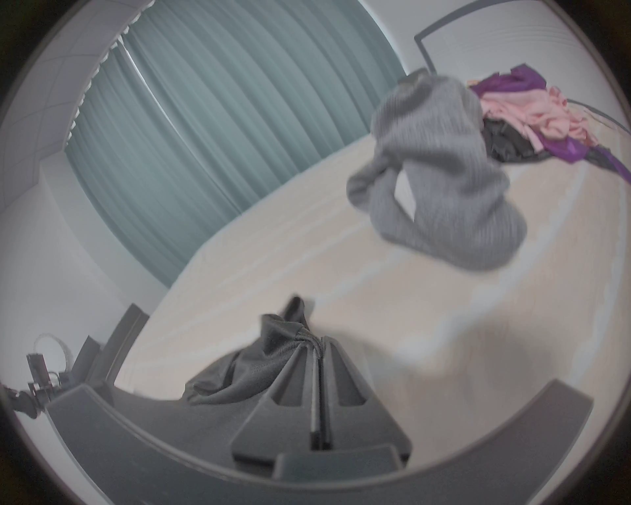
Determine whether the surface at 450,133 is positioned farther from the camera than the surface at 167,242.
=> Nope.
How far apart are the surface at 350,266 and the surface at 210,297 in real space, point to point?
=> 30.6 centimetres.
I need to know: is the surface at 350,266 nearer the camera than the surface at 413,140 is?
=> Nope.
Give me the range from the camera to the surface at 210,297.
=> 31.7 centimetres.
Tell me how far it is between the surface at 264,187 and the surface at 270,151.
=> 28.7 centimetres.
